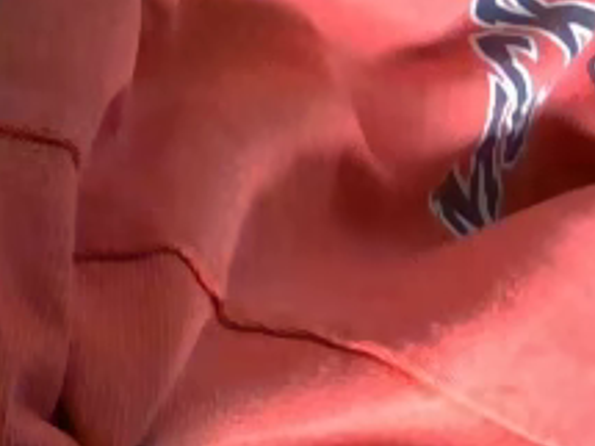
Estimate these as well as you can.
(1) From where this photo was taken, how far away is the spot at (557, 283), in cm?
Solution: 23.9 cm.
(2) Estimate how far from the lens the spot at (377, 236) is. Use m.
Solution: 0.215 m.
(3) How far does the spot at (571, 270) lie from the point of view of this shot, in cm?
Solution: 24.0 cm.
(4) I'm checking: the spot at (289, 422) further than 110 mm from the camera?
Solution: Yep.
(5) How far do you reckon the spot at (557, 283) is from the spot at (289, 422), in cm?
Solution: 8.0 cm.
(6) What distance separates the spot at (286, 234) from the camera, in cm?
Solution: 20.0 cm.
